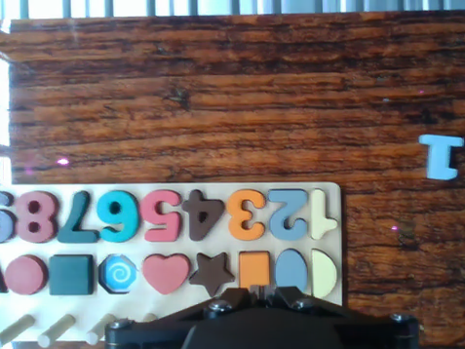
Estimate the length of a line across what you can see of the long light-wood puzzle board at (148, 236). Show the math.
Actual size ≈ 11.9 cm
Opposite edges: (148, 184), (149, 313)
Apparent size = sqrt((149 - 148)^2 + (313 - 184)^2) = 129 px
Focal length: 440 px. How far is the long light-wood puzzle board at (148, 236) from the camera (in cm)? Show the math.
Distance from the camera = focal length * actual size / apparent size = 440 * 11.9 / 129 = 40.6 cm
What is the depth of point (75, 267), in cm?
40.1
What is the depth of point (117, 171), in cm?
41.8
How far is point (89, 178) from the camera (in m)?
0.417
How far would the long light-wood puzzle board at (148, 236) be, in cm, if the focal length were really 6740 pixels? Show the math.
Distance from the camera = focal length * actual size / apparent size = 6740 * 11.9 / 129 = 621.8 cm
